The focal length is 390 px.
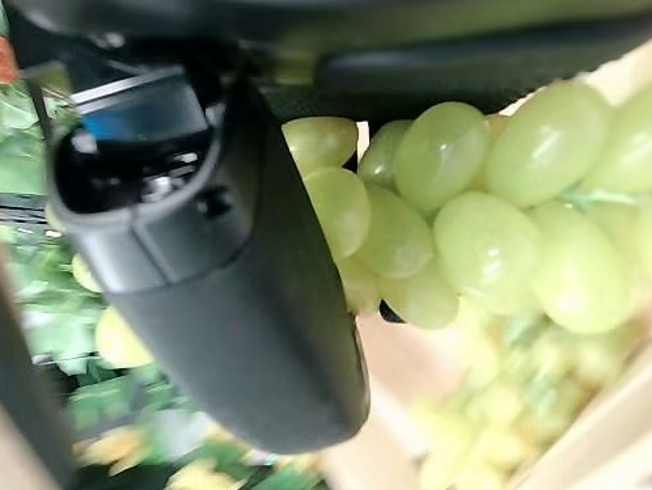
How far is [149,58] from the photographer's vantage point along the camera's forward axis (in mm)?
50

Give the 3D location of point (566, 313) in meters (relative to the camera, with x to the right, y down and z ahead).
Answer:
(0.063, 0.018, 0.101)

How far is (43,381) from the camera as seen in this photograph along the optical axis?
0.564 feet

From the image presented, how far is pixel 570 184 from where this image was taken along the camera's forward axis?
0.10m

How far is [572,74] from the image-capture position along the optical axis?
0.06 meters

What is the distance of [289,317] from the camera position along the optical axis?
2.48 inches

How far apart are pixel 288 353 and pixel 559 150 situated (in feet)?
0.25

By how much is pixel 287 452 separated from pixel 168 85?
0.238ft

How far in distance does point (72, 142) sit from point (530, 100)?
0.09m

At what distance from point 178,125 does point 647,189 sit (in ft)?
0.36

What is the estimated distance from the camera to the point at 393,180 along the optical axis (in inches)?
4.07

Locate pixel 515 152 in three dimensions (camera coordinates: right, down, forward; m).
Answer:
(0.046, -0.023, 0.094)

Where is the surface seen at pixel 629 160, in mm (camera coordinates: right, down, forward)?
(72, -20, 91)

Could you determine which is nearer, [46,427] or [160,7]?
[160,7]

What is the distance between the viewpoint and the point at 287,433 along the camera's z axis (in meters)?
0.08

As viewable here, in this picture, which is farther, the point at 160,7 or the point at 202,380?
the point at 202,380

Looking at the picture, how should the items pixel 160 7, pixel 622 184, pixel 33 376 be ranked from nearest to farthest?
pixel 160 7, pixel 622 184, pixel 33 376

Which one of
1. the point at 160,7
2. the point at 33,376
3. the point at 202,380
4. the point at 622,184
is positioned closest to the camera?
the point at 160,7

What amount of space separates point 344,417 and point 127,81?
0.227 ft

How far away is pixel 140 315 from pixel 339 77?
0.05m

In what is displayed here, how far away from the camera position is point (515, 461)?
25.6 centimetres

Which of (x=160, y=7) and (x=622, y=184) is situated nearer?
(x=160, y=7)

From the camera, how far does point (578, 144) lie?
0.09m
